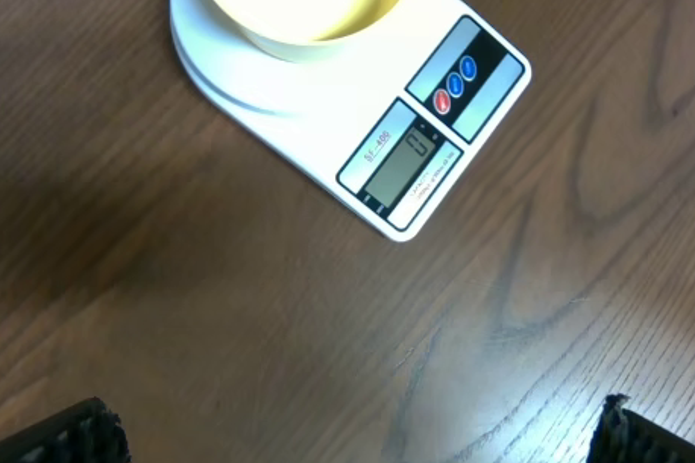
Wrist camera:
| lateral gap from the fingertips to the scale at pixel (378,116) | 1 cm to the right |
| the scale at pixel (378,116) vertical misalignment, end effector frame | 2 cm up |
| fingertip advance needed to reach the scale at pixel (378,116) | 24 cm |
